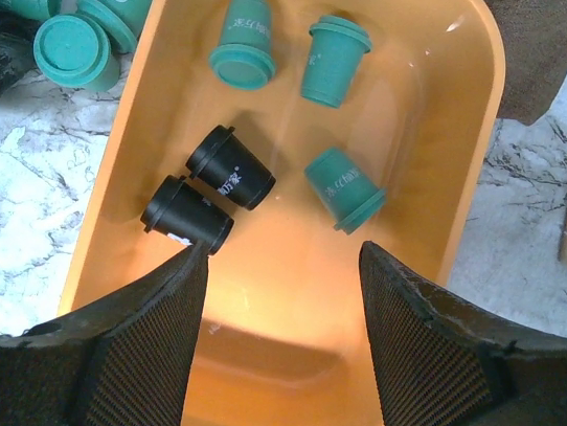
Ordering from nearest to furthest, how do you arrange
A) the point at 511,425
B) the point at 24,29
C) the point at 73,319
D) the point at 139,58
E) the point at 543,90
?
the point at 511,425, the point at 73,319, the point at 139,58, the point at 24,29, the point at 543,90

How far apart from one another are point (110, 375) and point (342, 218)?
0.542 ft

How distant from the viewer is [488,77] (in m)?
0.19

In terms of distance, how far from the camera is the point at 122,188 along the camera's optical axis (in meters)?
0.20

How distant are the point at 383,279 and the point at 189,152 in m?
0.16

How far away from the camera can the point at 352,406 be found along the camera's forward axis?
0.22m

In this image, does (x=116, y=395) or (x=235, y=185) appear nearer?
(x=116, y=395)

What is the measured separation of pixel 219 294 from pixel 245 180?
7.4 cm

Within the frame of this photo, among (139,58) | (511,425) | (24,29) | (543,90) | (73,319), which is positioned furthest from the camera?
(543,90)

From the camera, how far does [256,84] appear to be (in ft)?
0.75

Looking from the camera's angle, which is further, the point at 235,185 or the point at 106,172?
the point at 235,185

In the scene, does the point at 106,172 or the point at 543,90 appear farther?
the point at 543,90

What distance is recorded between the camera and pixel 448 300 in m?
0.09

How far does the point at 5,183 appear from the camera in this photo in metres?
0.24

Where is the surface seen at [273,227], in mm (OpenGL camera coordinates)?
(-6, -9, -246)

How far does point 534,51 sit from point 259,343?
23.3 cm

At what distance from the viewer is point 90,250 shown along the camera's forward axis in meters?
0.18

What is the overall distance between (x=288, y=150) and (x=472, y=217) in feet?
0.41

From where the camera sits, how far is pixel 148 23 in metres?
0.18

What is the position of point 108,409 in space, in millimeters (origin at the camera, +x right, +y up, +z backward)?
(-28, -32, -67)

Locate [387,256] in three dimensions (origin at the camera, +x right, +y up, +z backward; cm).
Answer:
(3.2, -1.3, -12.5)

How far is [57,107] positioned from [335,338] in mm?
216

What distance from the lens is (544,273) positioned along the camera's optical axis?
262mm
